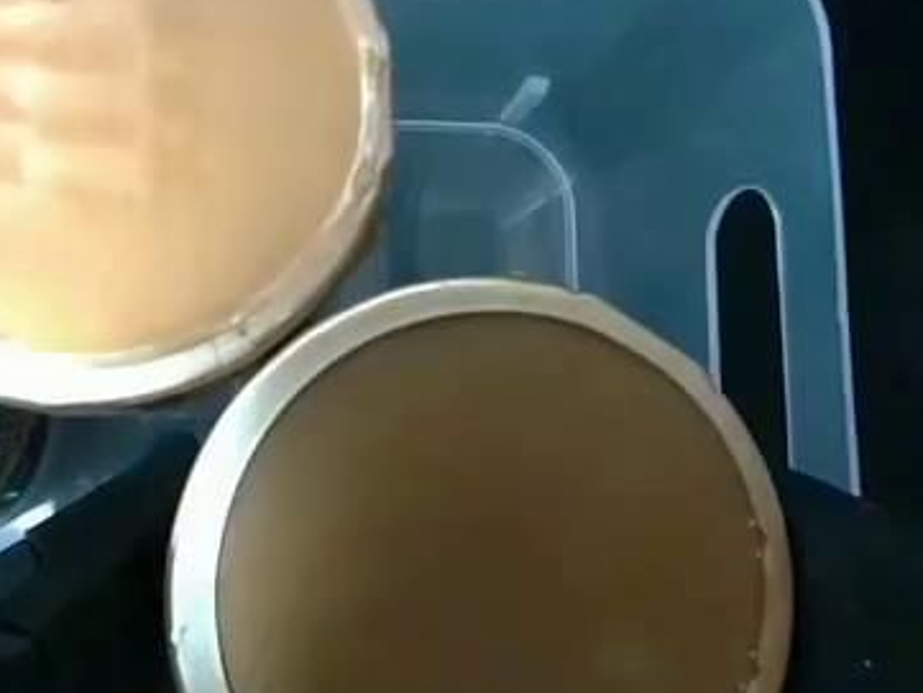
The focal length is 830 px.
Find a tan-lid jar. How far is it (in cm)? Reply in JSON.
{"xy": [484, 533], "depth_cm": 7.5}
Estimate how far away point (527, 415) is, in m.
0.077
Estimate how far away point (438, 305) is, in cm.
7.7
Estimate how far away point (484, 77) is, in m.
0.177
